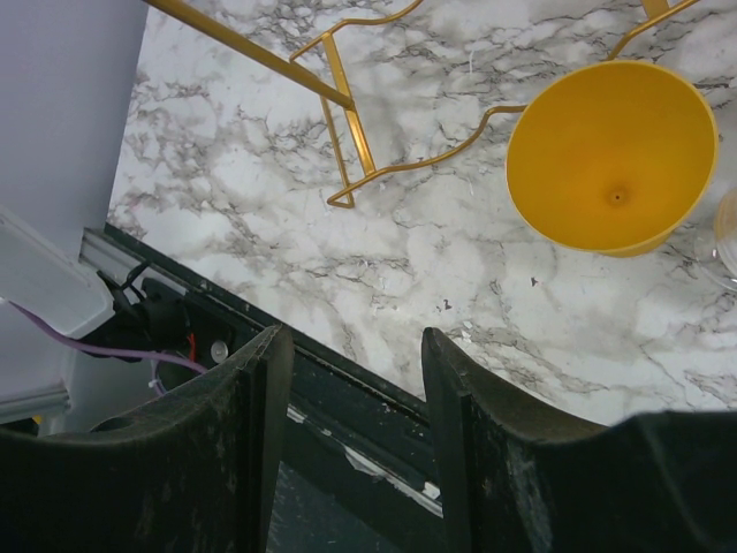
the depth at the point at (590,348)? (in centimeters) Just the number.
34.6
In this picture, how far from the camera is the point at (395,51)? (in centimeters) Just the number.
43.8
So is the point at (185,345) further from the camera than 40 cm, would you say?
Yes
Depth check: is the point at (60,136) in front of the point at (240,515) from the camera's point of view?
No
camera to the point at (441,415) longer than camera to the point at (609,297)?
No
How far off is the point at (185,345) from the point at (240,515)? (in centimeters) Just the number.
53.7
